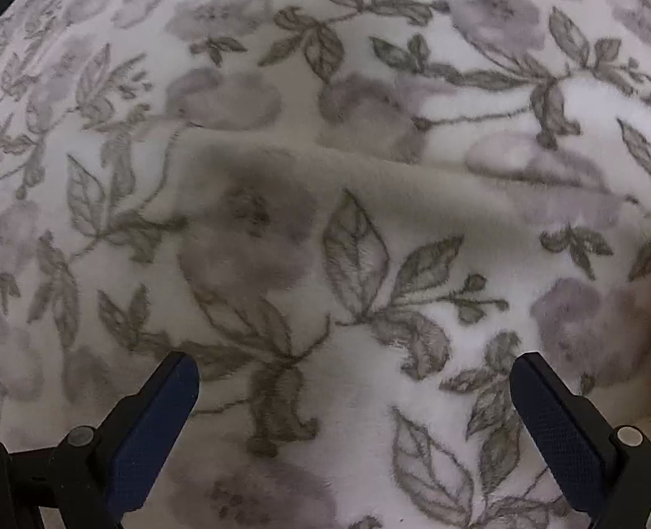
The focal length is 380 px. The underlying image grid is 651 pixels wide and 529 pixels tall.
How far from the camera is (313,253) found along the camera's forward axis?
15.2 cm

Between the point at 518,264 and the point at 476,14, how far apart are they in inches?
5.78

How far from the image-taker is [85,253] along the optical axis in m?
0.17

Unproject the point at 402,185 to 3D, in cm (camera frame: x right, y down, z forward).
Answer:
(3.1, -3.2, 14.9)

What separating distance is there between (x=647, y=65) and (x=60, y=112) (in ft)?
1.26

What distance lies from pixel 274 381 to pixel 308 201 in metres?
0.07

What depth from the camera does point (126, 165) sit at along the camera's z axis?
6.75 inches

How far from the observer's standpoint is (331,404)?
5.49 inches

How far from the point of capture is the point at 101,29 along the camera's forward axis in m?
0.21

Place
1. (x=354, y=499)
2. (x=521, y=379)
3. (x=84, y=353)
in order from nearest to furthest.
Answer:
(x=521, y=379) < (x=354, y=499) < (x=84, y=353)

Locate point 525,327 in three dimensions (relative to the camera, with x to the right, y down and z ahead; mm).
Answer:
(79, 26, 136)

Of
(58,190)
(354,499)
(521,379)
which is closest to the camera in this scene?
(521,379)

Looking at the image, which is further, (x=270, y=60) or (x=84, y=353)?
(x=270, y=60)

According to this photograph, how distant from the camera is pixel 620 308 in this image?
0.13 meters

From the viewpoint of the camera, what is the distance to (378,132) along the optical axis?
0.16m

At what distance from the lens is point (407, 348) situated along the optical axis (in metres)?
0.14

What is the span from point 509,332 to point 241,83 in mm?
171

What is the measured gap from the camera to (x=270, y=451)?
0.14 m

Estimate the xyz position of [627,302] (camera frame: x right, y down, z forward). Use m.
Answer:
(0.134, 0.019, 0.131)

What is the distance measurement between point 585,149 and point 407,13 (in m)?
0.12

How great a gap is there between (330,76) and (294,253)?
0.296 feet

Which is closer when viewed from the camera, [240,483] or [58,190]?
[240,483]

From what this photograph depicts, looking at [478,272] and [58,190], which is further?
[58,190]
